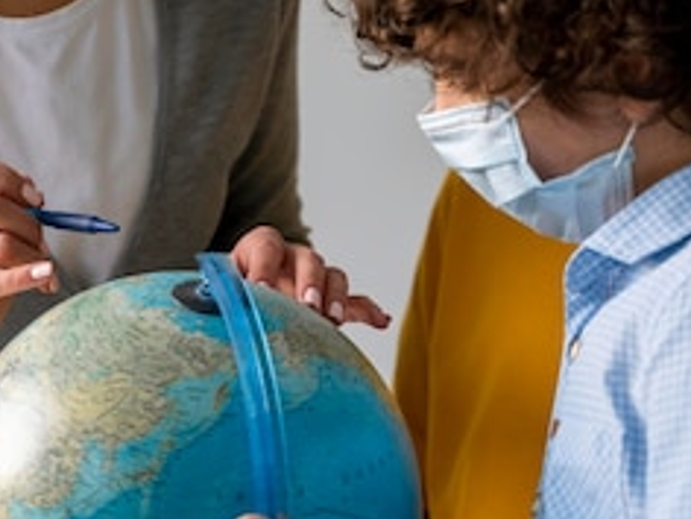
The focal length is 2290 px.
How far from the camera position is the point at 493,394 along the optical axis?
171 cm

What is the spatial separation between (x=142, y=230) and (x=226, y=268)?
0.28 meters

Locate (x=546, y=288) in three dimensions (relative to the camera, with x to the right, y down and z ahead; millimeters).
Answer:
(150, 22, 1735)

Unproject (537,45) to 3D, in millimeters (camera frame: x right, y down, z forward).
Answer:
(119, -133, 1429)

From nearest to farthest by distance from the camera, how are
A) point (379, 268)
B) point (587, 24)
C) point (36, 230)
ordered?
point (587, 24) → point (36, 230) → point (379, 268)

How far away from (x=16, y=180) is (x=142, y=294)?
214mm

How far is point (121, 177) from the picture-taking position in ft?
6.04

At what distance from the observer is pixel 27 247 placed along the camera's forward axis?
5.41ft

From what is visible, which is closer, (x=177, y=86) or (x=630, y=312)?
(x=630, y=312)

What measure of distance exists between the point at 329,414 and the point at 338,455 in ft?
0.09

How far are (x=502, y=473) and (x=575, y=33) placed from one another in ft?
1.27

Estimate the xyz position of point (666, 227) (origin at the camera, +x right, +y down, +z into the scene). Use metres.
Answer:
(0.20, -0.02, 1.45)

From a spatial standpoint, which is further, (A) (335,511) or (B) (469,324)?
(B) (469,324)

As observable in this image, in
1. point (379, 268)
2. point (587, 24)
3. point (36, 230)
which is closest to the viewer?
point (587, 24)

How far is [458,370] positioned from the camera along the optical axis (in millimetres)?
1767

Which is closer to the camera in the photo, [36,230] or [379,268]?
[36,230]

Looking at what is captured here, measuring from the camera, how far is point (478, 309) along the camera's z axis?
1774mm

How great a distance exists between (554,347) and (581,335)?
17 cm

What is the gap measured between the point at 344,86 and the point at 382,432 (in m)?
1.73

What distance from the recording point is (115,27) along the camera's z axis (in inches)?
73.1

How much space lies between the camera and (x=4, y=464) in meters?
1.45

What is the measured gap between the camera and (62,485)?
4.66ft

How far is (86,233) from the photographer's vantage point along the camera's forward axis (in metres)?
1.80
